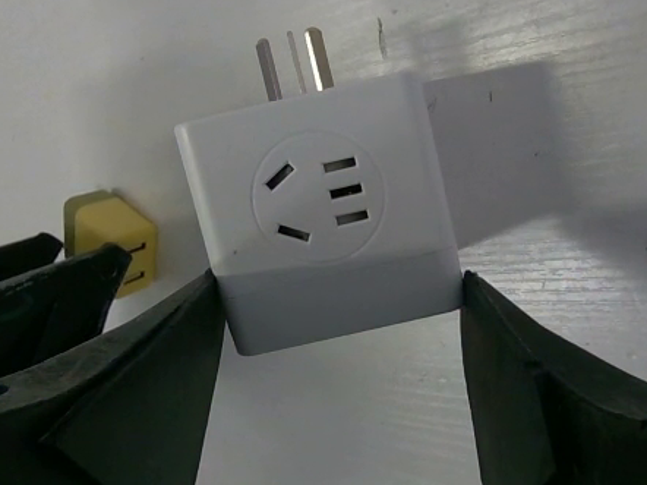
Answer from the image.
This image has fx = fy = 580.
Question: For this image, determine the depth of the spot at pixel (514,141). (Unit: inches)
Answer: 6.3 inches

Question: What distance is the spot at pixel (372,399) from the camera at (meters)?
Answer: 0.229 meters

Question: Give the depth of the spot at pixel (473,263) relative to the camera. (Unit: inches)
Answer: 7.1 inches

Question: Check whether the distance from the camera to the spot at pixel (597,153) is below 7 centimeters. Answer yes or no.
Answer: No

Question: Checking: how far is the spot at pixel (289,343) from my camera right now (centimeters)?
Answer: 14.0 centimeters

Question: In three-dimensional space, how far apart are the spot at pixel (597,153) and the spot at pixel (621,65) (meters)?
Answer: 0.023 meters

